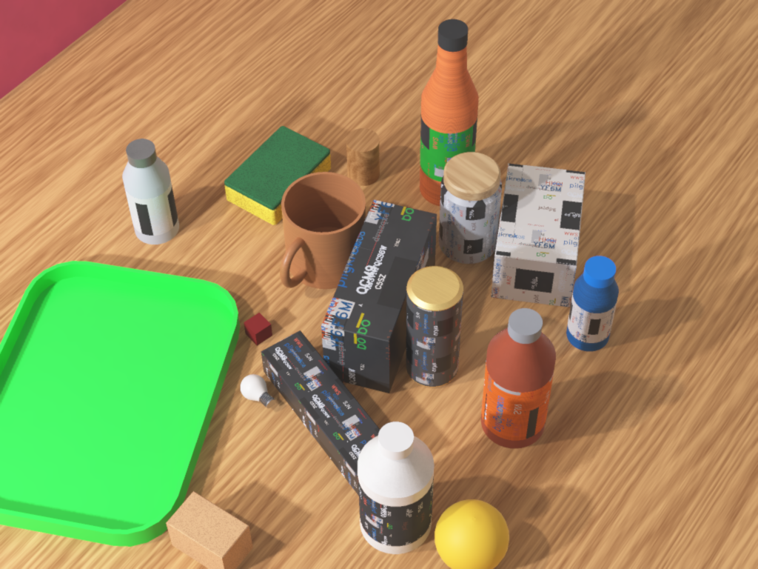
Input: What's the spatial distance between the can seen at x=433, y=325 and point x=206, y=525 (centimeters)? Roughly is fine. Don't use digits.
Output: Twenty-eight centimetres
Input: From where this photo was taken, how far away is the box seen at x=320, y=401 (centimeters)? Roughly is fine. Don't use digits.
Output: One hundred twenty-nine centimetres
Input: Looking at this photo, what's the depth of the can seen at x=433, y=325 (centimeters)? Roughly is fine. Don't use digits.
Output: One hundred twenty-six centimetres
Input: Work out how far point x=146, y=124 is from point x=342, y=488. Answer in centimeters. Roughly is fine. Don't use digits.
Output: Fifty-four centimetres
